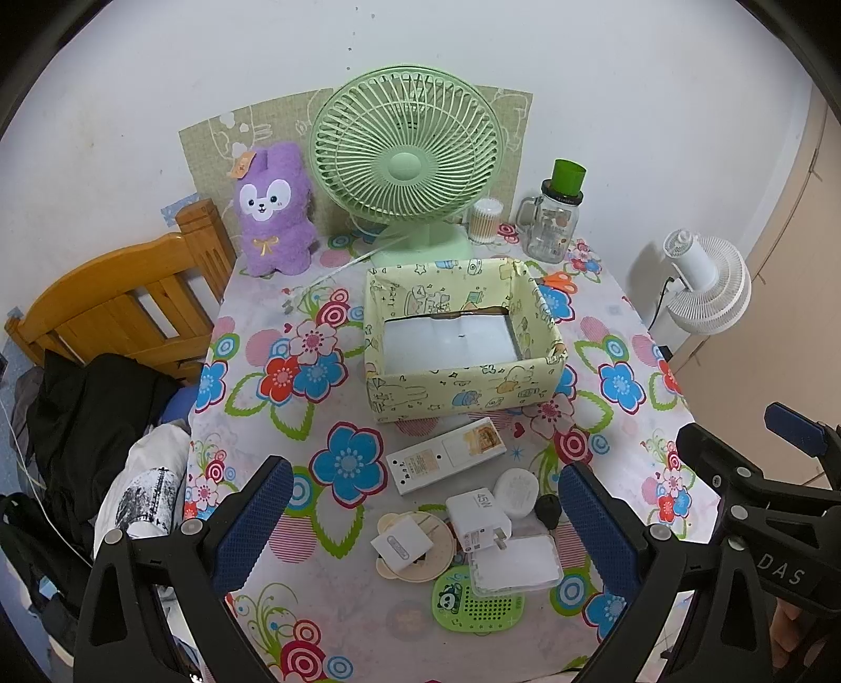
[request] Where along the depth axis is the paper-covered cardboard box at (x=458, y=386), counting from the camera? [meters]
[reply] 0.303
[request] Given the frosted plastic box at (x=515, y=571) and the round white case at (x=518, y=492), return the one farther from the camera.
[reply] round white case
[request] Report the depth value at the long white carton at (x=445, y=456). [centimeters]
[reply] 32.4
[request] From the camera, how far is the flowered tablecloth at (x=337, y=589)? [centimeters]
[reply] 25.8
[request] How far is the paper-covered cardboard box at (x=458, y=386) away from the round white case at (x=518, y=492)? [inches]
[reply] 5.0
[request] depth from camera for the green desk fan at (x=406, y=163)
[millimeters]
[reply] 287
